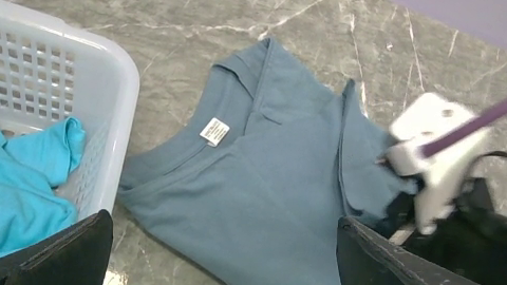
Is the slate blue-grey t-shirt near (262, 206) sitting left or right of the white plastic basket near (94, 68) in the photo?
Right.
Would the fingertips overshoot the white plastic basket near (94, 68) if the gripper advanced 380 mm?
Yes.
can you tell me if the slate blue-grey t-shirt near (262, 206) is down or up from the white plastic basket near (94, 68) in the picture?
Down.
